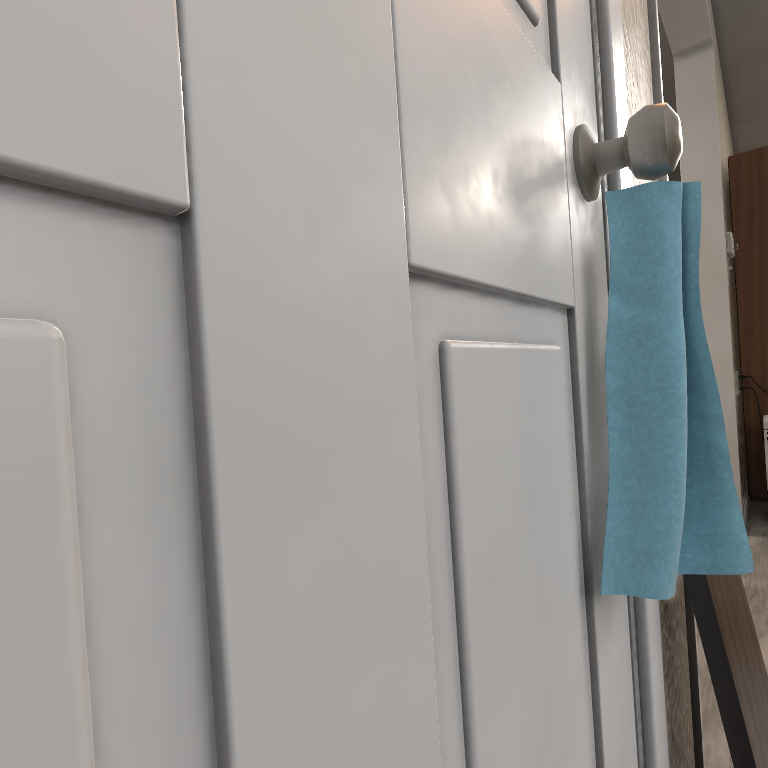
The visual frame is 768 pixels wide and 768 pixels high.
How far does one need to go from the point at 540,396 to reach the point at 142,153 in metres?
0.272

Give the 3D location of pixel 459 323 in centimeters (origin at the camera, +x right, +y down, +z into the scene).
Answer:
(3.9, -3.2, 25.3)

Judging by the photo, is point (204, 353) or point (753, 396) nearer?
point (204, 353)

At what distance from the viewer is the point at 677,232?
1.259 feet

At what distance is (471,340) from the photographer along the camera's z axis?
0.263m

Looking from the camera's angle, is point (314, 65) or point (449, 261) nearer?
point (314, 65)

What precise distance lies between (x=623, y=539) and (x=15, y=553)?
15.41 inches

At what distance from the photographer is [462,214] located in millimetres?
247

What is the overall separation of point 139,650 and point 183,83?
0.478ft

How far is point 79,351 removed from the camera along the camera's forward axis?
112mm

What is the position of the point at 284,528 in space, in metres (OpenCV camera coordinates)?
(-0.030, 0.044, 0.147)

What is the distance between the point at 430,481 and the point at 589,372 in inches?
9.77

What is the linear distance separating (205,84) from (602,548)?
0.432 m

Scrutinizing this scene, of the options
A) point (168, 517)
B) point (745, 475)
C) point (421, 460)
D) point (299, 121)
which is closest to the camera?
point (168, 517)

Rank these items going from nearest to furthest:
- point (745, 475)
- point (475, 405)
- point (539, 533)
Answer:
point (475, 405) → point (539, 533) → point (745, 475)

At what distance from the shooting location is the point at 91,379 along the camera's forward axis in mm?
114

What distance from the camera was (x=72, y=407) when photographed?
11.0 cm

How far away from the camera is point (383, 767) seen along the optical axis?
0.178 metres

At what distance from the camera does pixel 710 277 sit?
208.8cm

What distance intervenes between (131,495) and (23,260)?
0.190 feet

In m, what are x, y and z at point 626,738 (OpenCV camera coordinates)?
(0.224, 0.327, 0.449)

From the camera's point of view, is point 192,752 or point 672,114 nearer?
point 192,752

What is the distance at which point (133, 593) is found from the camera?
0.119 meters
